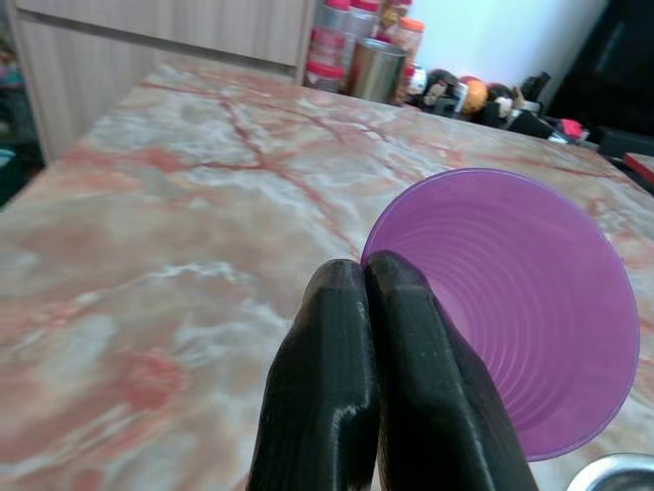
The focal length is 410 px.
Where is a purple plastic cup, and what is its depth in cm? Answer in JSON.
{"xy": [529, 281], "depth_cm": 14.2}
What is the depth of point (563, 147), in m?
0.86
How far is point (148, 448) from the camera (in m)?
0.22
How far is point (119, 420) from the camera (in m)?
0.23
